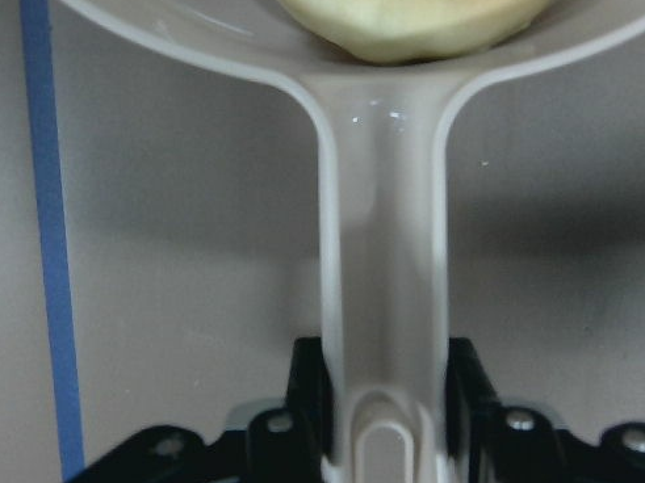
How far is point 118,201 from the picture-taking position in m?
0.229

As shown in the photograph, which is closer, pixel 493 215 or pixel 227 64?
pixel 227 64

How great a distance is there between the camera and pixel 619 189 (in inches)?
8.75

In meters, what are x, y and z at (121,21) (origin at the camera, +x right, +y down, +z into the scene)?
(-0.048, -0.053, 0.148)

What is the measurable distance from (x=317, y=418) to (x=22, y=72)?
0.170m

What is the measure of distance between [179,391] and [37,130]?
0.368ft

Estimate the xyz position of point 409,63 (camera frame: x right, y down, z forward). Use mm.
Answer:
(27, -55, 189)

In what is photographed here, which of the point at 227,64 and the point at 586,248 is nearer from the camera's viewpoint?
the point at 227,64

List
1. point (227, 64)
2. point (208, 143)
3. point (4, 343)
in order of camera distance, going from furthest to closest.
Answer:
point (4, 343), point (208, 143), point (227, 64)

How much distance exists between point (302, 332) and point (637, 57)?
158 millimetres

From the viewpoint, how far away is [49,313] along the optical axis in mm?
241

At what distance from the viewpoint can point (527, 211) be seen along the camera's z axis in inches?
8.87

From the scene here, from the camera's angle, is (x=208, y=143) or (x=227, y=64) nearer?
(x=227, y=64)

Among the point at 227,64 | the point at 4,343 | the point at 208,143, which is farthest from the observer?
the point at 4,343

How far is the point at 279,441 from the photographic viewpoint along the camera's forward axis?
10.6 centimetres

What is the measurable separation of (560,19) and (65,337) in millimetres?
210

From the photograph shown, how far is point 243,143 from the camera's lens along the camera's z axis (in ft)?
0.728

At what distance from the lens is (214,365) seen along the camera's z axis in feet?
0.800

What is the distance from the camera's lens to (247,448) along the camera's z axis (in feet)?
0.345

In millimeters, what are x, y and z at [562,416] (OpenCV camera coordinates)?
(96, 70, 245)

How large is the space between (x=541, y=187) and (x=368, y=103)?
0.322ft

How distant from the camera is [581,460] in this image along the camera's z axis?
0.346 feet

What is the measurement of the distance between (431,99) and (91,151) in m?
0.133
